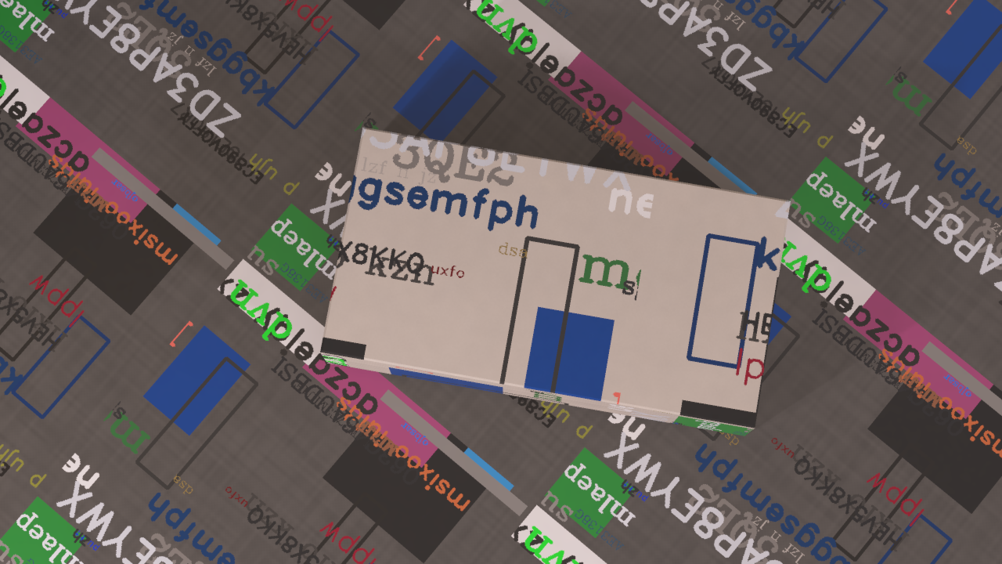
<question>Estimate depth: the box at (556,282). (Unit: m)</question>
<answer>0.845</answer>
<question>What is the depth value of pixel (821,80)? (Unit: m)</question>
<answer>0.896</answer>
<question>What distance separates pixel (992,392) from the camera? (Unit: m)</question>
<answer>0.876</answer>
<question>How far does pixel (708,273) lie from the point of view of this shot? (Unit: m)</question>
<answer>0.846</answer>
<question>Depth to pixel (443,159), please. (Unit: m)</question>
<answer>0.853</answer>
